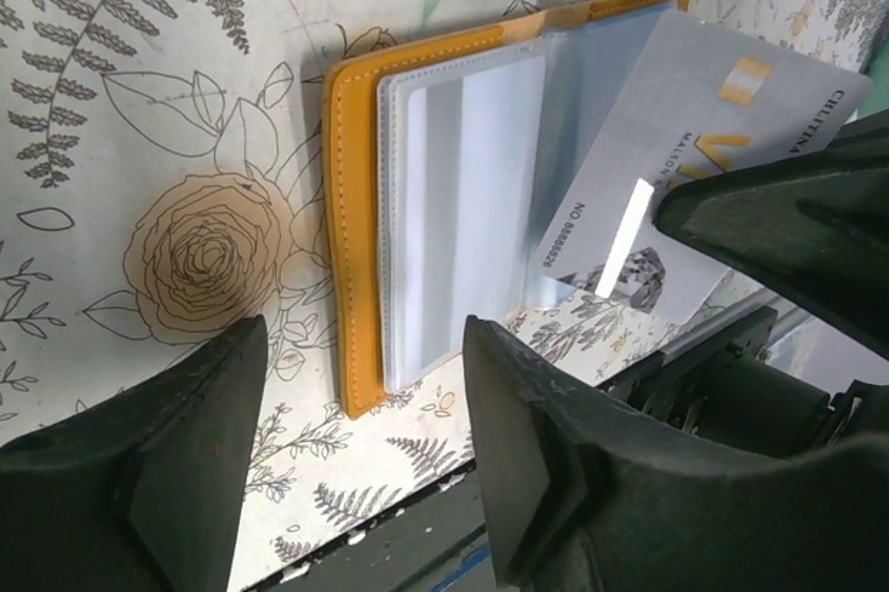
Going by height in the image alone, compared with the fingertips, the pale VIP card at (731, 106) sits higher.
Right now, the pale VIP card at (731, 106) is 110 mm from the gripper tips.
